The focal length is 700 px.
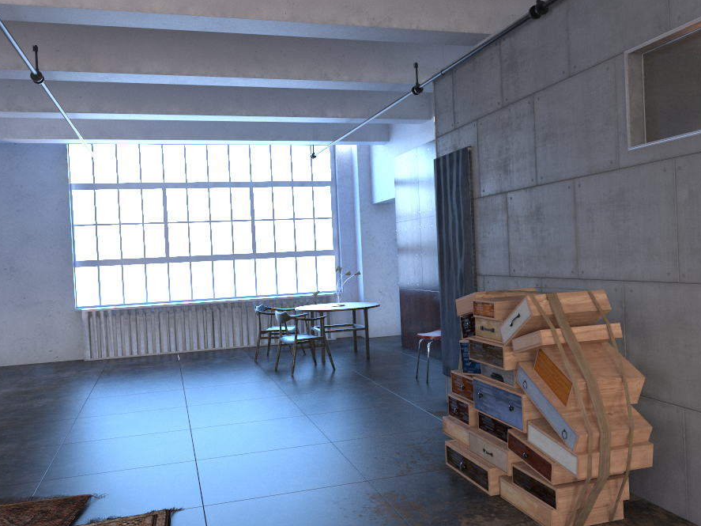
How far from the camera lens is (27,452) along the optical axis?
6241mm

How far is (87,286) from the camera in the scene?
12370 mm

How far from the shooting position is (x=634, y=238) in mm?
4135

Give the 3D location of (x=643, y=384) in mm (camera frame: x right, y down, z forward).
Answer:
(1768, 730, 4112)

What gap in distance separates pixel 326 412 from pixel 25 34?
465 centimetres

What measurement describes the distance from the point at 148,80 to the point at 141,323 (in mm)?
5867

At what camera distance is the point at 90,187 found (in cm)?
1237

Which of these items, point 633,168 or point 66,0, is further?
point 66,0

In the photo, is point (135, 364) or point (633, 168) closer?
point (633, 168)

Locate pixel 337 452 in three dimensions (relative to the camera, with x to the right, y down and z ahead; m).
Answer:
(-0.10, 1.51, 5.60)

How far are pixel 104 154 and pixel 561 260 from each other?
963 cm

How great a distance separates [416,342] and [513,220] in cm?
562

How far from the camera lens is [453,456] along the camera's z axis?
4.97m

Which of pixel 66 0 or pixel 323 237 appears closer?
pixel 66 0

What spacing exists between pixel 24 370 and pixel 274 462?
7372 mm

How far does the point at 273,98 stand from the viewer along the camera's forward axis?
9475 mm

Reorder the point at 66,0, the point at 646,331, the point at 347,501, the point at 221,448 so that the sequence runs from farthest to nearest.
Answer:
the point at 221,448 > the point at 66,0 > the point at 347,501 > the point at 646,331

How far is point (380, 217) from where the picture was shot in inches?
519

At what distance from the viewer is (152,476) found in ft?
17.4

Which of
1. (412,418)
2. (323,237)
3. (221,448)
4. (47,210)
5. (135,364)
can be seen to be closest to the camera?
(221,448)

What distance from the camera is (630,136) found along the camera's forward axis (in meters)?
4.13

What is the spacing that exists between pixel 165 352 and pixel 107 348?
3.07ft

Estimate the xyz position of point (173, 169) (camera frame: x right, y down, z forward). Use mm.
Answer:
(-3147, -1663, 12731)
